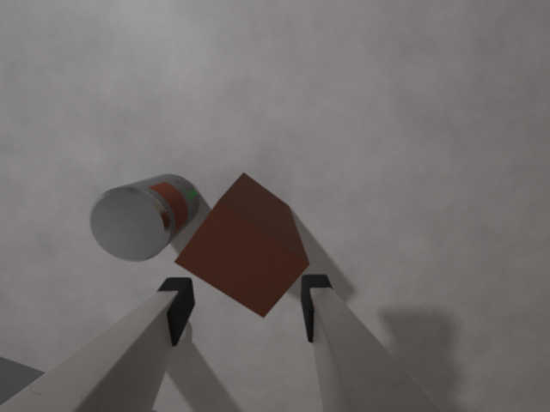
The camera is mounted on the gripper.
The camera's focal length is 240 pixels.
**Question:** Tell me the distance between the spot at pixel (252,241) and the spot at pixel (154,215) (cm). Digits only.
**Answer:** 11.2

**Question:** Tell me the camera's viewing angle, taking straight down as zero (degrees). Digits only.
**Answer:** 14

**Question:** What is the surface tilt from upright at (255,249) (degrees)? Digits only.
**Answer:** 90

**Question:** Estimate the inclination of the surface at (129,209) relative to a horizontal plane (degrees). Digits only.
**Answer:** 0

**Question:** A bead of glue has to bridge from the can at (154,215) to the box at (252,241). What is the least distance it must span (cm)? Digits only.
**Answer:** 2.7

